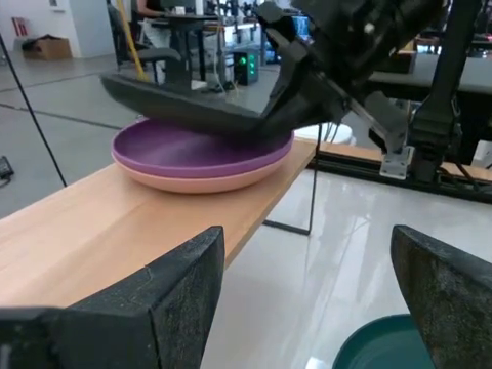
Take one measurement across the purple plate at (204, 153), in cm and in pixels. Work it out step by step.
True size ≈ 16.8 cm
Edge pixels: (112, 143), (277, 160)
Size in pixels = √((277 - 112)² + (160 - 143)²) = 166 px
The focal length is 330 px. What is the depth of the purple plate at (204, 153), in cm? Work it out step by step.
Depth = focal length · true size / size in pixels = 330 · 16.8 / 166 = 33.4 cm
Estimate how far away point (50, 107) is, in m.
3.454
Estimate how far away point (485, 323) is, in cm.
6.4
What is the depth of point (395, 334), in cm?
34.0
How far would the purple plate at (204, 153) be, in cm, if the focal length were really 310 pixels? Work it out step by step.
Depth = focal length · true size / size in pixels = 310 · 16.8 / 166 = 31.4 cm
